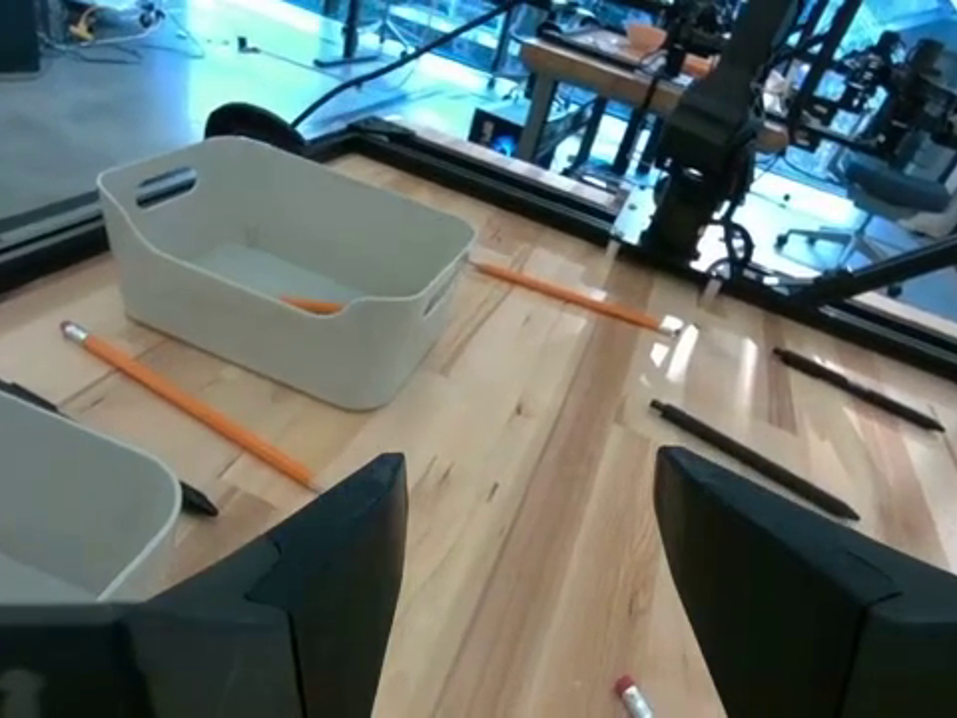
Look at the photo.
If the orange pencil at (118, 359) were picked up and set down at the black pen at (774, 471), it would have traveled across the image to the right.
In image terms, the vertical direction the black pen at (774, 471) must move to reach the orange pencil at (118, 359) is up.
